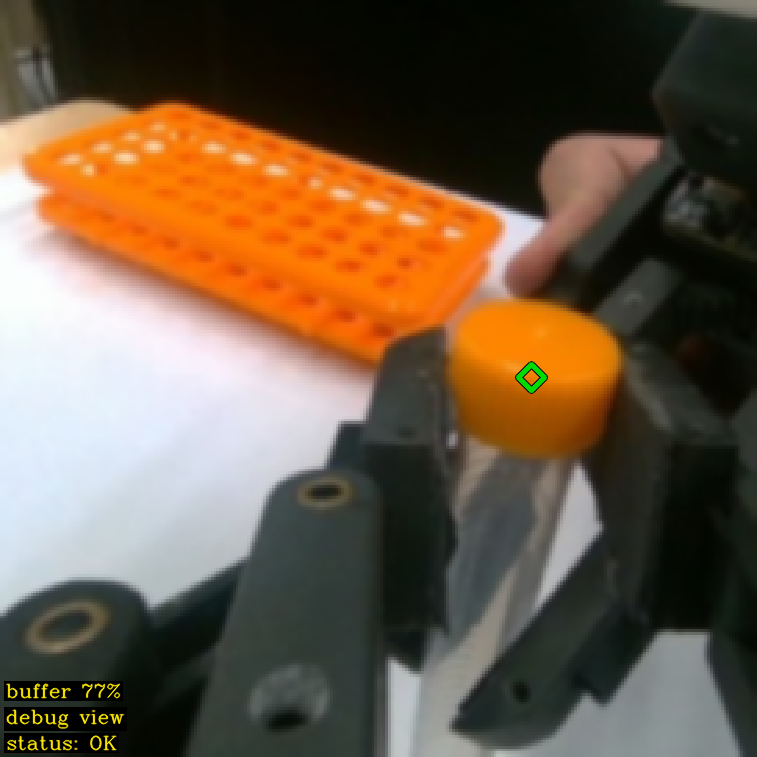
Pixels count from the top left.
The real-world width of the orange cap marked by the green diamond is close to two centimetres.
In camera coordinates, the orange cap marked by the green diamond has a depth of nine centimetres.
